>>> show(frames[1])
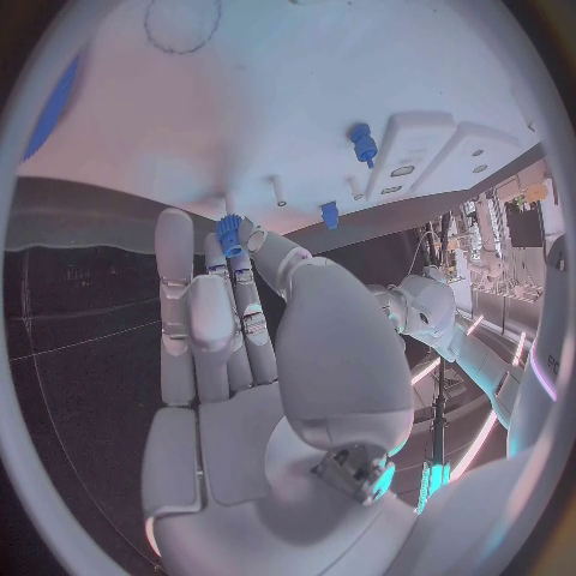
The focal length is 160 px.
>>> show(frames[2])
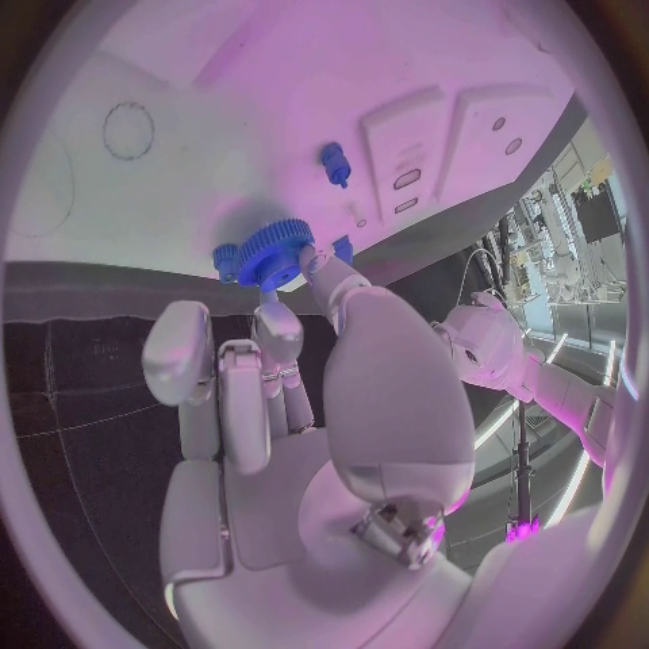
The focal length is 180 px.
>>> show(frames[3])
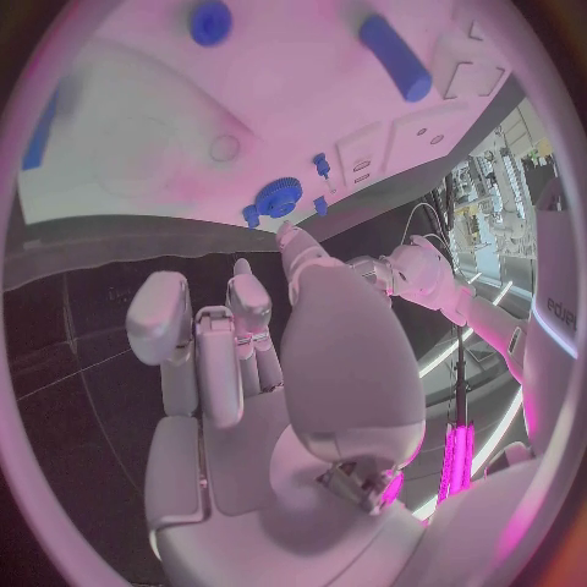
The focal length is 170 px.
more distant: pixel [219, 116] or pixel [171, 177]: Pixel [171, 177]
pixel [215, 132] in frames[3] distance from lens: 3.3 inches
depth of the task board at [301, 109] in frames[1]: 2.5 inches
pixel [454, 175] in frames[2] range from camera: 4.7 inches
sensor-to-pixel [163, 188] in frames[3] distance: 4.1 inches
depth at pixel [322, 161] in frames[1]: 4.3 inches
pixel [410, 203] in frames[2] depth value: 6.0 inches
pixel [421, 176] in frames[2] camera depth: 4.6 inches
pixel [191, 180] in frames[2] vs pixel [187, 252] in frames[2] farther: Pixel [187, 252] in frames[2]
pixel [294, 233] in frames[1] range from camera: 11.2 inches
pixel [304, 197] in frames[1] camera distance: 6.4 inches
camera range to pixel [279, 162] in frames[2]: 3.4 inches
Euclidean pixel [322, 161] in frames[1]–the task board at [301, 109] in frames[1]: 2.0 inches
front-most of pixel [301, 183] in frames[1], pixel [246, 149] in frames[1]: Pixel [246, 149] in frames[1]
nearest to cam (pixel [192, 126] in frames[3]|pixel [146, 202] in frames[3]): Pixel [192, 126] in frames[3]
